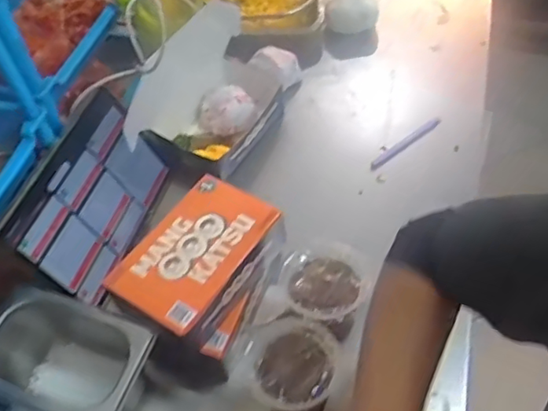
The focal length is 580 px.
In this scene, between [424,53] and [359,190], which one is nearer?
[359,190]

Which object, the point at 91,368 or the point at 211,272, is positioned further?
the point at 91,368

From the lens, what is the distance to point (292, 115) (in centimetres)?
88.4

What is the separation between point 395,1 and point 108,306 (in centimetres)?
75.1

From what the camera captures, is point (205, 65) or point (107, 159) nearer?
point (107, 159)

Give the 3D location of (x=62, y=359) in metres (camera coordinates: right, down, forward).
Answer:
(-0.241, 0.176, 0.666)

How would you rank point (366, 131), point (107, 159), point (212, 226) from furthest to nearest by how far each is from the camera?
point (366, 131) → point (107, 159) → point (212, 226)

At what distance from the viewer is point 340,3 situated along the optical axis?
3.100ft

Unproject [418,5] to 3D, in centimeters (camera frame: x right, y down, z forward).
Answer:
(25.2, -34.9, 100.8)

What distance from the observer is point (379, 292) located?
1.308 feet

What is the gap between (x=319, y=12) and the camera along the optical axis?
955 millimetres

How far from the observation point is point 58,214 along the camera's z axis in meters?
0.661

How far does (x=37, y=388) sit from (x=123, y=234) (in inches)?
8.14

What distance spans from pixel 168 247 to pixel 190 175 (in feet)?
0.806

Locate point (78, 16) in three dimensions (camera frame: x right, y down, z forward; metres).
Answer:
(-0.277, -0.268, 0.825)

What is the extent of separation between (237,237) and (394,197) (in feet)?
0.883

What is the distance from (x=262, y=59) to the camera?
902mm

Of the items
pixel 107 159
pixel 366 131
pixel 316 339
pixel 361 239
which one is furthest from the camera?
pixel 366 131

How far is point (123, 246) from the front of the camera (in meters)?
0.748

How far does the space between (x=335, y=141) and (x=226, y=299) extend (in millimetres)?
358

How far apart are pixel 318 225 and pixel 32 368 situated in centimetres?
39.6

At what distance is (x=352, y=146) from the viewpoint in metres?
0.866

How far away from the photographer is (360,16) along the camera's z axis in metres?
0.952
